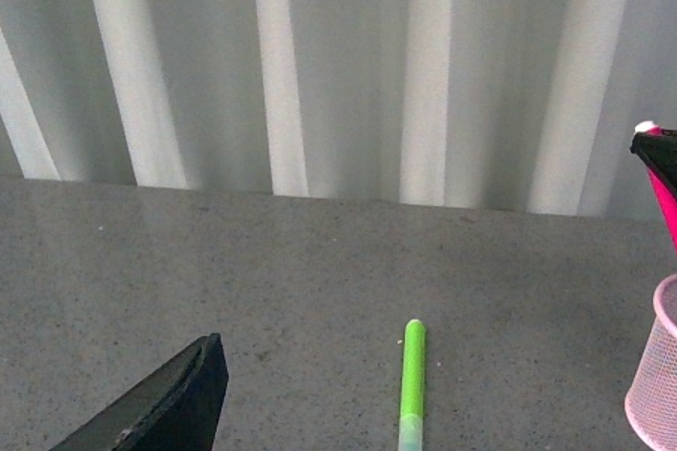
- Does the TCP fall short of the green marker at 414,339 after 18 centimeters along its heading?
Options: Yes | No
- Yes
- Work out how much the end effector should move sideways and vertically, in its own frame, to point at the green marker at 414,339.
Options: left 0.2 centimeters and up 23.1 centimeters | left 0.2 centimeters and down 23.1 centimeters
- left 0.2 centimeters and down 23.1 centimeters
